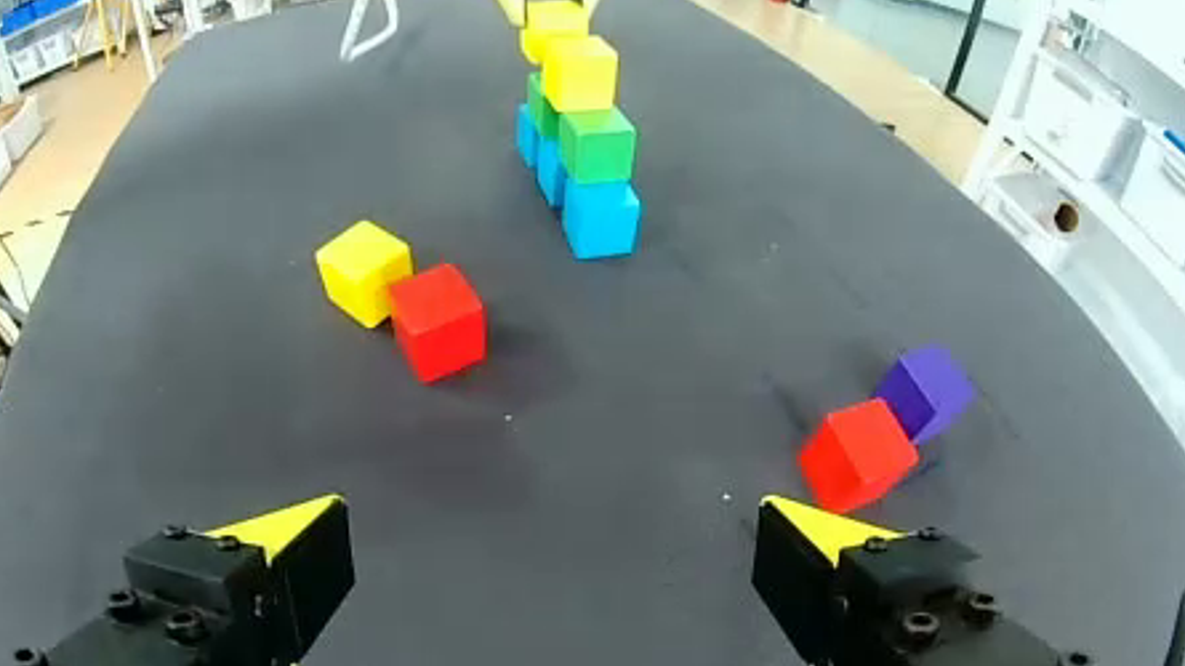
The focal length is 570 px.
Is the end blue cube near (600, 214) narrow enough for the jaws at an opening of 1.7 cm?
(A) Yes (B) No
B

Down or up in the picture: which way must the yellow cube near (576, 62) go to end up at the purple cube near (925, 387)?
(A) up (B) down
B

Is the measured width of the red cube near (435, 307) below 1.4 cm?
(A) Yes (B) No
B

To reach the end blue cube near (600, 214), which way would the purple cube near (925, 387) need to slide across the image, right or left?
(A) right (B) left
B

in this photo, which way does the purple cube near (925, 387) have to slide to end up at the red cube near (435, 307): right or left?
(A) left (B) right
A

where is the yellow cube near (576, 62) relative to the red cube near (435, 307) in camera left/right, up/down, forward/back terms?
(A) 5.3 cm to the right, 11.6 cm down, 4.2 cm forward (B) 5.3 cm to the right, 11.6 cm up, 4.2 cm forward (C) 5.3 cm to the left, 11.6 cm down, 4.2 cm forward (D) 5.3 cm to the left, 11.6 cm up, 4.2 cm forward
B

As seen in the frame, should the purple cube near (925, 387) be carried up or down to reach the end blue cube near (600, 214)?
(A) down (B) up
B

